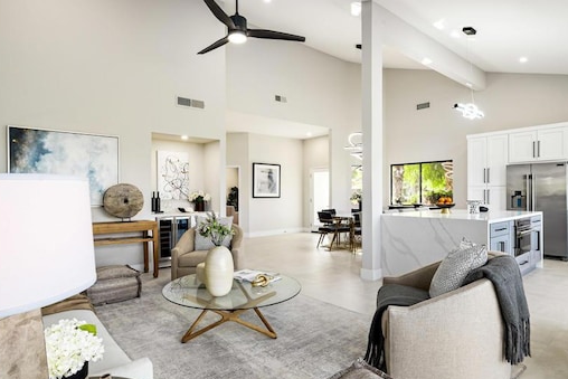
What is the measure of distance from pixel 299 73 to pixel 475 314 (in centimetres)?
784

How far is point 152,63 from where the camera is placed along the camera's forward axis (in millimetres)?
5791

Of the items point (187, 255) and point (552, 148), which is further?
point (552, 148)

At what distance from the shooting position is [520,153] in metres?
6.99

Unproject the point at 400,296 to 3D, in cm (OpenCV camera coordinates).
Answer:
(83, 77, 253)

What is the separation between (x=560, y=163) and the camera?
6.40 m

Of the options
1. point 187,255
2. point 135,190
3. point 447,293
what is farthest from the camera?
point 135,190

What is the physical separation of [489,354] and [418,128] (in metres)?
8.07

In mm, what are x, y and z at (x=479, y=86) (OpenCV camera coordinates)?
(4208, -2216, 7945)

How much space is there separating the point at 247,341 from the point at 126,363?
1.36m

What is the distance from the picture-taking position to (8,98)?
14.8ft

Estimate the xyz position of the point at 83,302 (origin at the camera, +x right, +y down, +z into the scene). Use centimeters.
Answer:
(-163, 92, 278)

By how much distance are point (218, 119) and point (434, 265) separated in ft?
16.1

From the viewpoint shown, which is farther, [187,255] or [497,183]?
[497,183]

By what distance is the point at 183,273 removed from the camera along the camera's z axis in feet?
14.3

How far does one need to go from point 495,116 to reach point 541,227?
9.92 ft

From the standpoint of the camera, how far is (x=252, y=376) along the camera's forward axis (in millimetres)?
2354

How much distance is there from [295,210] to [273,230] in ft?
3.64

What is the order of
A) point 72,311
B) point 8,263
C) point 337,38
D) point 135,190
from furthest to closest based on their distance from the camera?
point 337,38 > point 135,190 > point 72,311 > point 8,263

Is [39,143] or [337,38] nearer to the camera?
[39,143]

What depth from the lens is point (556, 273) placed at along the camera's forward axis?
538 centimetres

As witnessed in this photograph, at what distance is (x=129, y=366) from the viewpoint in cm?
156

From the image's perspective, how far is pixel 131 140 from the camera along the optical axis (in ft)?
18.3
